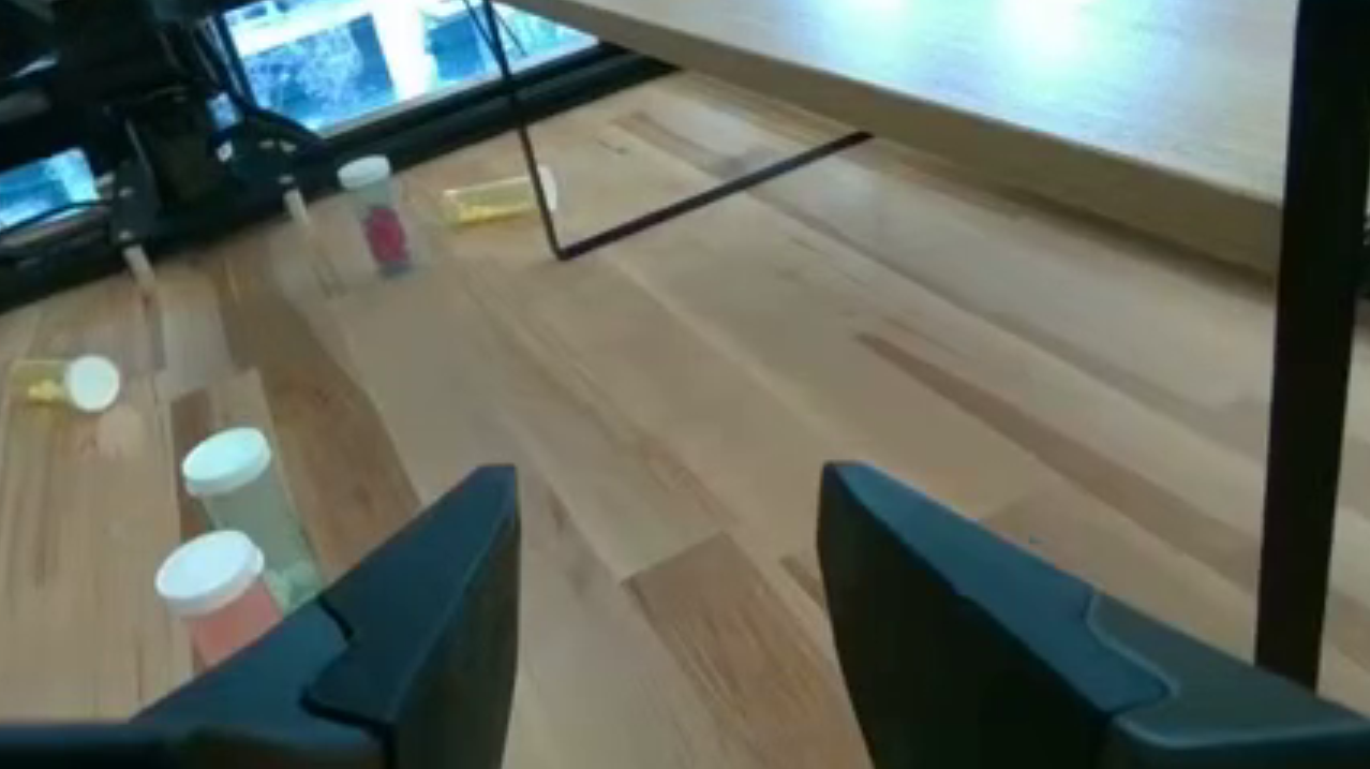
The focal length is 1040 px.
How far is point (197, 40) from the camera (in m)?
0.663
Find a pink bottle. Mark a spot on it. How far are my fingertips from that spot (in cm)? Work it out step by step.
Where the fingertips would meet: at (686, 506), depth ≈ 10.9 cm
Pink bottle: at (213, 571), depth ≈ 27.3 cm
Forward = object depth - fingertip depth = 27.3 - 10.9 = 16.4 cm
Right of the fingertips ≈ -10.8 cm
Down from the fingertips ≈ 4.5 cm
Total distance = √(forward² + right² + down²) = √(16.4² + (-10.8)² + 4.5²) = 20.1 cm
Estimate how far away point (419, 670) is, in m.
0.065
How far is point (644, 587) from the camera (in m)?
0.320
